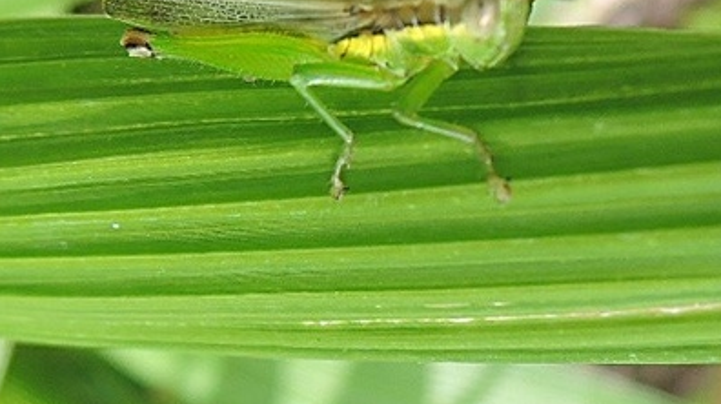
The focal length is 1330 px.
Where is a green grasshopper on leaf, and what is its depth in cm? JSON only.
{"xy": [346, 30], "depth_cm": 8.3}
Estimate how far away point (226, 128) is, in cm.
7.0
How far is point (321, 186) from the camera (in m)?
0.066
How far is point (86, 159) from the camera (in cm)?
7.0
